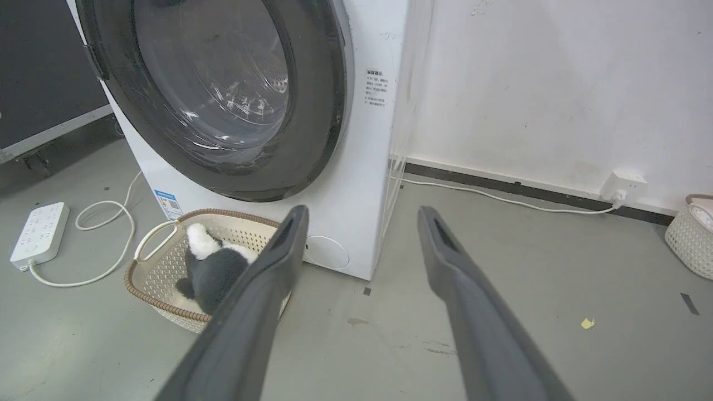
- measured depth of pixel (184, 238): 62.6 cm
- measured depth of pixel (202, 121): 54.7 cm
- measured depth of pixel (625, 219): 87.7 cm
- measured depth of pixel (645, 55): 64.4 cm
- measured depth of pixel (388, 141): 41.7 cm
